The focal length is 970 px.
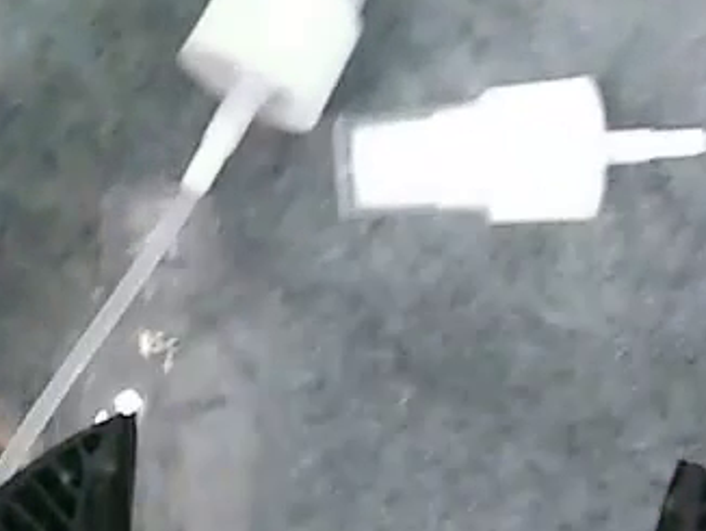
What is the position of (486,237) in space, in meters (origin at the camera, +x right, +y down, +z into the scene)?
(0.023, -0.005, 0.176)

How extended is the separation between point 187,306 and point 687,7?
99 millimetres

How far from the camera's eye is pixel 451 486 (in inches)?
7.47

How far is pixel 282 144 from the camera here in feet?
0.564

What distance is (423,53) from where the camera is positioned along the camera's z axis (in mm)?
168

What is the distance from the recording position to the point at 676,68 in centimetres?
17.0

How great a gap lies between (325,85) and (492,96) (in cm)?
3.3

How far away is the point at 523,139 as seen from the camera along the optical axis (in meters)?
0.163

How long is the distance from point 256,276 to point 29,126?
0.048 meters

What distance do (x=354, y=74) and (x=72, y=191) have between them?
0.176 feet

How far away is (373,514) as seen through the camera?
19.0 centimetres

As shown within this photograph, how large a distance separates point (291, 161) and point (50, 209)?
44 mm

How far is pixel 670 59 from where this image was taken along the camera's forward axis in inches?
6.70

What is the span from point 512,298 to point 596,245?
1.7cm

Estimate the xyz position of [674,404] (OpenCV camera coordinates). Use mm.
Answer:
(59, 26, 186)

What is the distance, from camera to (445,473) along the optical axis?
18.9 cm

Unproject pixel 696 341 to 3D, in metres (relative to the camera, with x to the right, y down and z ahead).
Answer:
(0.061, 0.014, 0.183)

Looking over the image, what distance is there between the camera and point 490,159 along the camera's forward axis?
0.165 metres
